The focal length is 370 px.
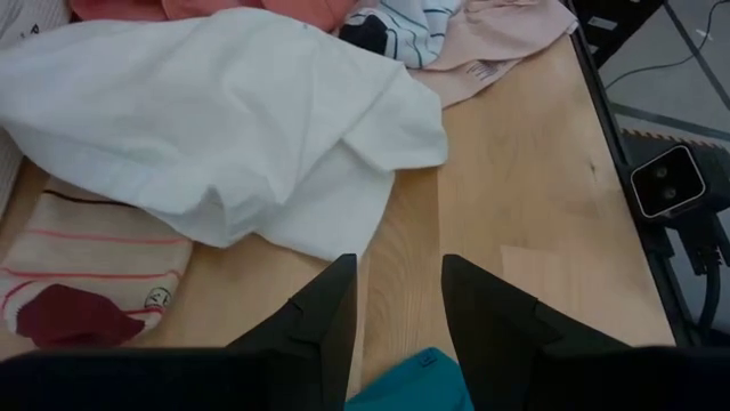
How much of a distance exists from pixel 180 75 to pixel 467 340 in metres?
0.169

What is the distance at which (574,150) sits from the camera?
1.002 feet

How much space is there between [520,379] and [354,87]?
0.205 metres

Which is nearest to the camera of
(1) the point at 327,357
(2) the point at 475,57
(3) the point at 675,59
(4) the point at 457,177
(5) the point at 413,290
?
(1) the point at 327,357

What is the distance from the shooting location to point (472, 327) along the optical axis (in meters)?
0.083

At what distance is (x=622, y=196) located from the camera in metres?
0.292

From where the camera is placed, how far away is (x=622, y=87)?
6.057ft

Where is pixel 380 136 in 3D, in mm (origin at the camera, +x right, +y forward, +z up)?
(8, 232, 46)

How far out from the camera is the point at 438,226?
23.5 cm

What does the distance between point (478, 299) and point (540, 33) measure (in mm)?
383

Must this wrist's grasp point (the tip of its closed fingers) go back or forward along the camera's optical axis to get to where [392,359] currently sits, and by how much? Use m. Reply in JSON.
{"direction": "forward", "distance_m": 0.079}

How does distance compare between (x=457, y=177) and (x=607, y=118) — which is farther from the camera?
(x=607, y=118)

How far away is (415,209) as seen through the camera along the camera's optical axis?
0.238m

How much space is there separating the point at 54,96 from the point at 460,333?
193mm

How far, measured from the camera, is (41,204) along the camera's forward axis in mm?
178

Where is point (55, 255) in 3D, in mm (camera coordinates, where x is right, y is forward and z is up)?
(-145, 170, -21)

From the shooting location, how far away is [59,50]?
0.172 metres

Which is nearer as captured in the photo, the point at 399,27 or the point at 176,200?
the point at 176,200

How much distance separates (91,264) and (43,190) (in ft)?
0.170

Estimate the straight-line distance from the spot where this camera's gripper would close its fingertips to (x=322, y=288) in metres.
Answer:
0.034

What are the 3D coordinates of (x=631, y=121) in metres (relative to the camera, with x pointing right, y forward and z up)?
(1.242, 1.723, 0.413)

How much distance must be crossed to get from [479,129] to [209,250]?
0.214 metres

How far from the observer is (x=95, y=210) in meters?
0.183

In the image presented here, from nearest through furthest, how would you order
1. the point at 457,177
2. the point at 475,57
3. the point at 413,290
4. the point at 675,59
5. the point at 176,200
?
the point at 176,200 → the point at 413,290 → the point at 457,177 → the point at 475,57 → the point at 675,59

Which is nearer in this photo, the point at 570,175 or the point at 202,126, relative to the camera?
the point at 202,126

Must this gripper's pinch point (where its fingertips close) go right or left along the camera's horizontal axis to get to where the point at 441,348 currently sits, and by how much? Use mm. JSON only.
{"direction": "right", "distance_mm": 30}

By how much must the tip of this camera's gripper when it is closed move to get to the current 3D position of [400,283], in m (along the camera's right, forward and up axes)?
(0.009, 0.100, -0.023)
